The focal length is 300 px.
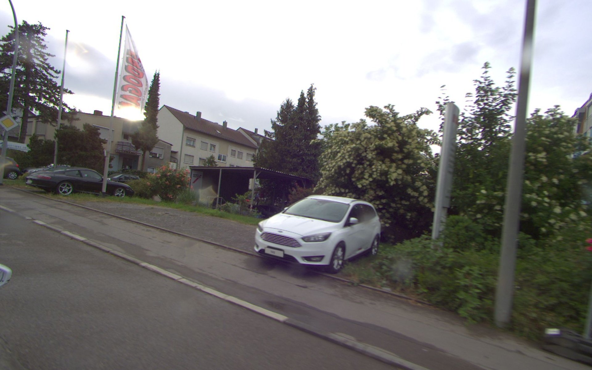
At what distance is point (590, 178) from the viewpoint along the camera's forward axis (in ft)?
24.7

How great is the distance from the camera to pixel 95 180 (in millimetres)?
14331

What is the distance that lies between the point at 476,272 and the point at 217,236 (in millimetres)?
6048

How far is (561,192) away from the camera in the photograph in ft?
24.9

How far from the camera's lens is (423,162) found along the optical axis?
9855mm

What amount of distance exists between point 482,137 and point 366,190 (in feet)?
13.2

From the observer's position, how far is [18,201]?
10465 mm

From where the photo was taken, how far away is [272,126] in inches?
1275

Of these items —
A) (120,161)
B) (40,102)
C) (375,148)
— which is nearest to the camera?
(375,148)

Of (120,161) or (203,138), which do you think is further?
(203,138)

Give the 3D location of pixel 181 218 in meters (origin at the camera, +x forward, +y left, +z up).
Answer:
(10.96, 4.17, -0.88)

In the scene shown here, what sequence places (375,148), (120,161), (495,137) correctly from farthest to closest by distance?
(120,161) > (375,148) > (495,137)

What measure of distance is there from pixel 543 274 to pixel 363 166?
6.82 metres

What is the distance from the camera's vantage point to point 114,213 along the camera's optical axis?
10166mm

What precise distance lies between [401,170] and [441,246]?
4.35m

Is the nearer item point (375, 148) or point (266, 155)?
point (375, 148)

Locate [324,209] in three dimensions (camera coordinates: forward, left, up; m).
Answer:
(7.89, -0.71, -0.41)

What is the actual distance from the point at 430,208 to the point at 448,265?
18.7ft

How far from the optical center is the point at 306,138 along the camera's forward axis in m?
30.5

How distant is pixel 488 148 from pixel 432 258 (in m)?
4.93

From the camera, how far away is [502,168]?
806 cm

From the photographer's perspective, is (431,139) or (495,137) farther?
(431,139)

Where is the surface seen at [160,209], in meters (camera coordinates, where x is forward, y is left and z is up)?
(13.36, 5.99, -0.69)
